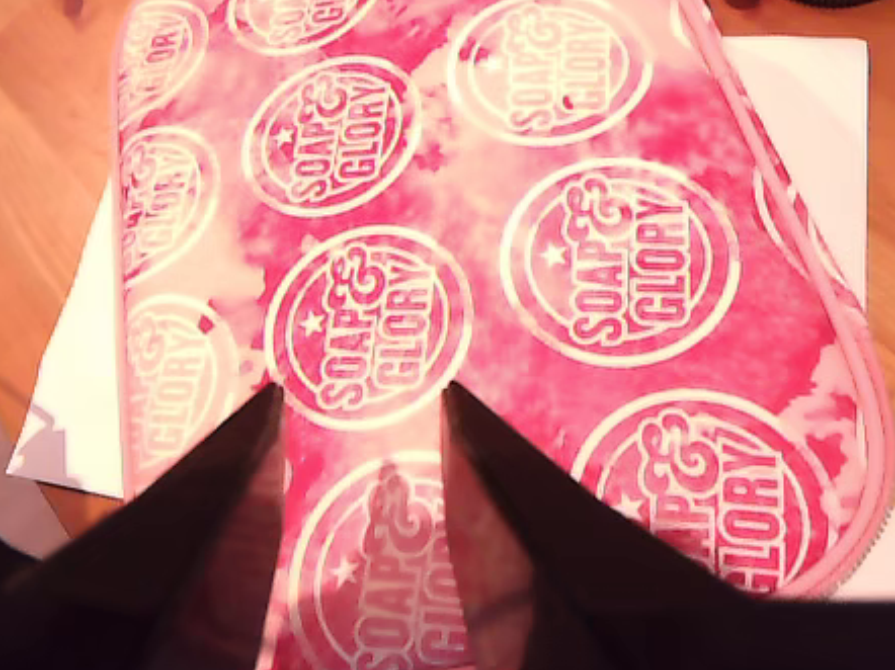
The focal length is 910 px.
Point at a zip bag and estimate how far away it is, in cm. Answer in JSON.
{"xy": [497, 195], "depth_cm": 24.2}
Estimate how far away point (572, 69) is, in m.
0.252
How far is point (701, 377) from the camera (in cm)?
20.5
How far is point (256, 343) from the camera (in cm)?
24.2
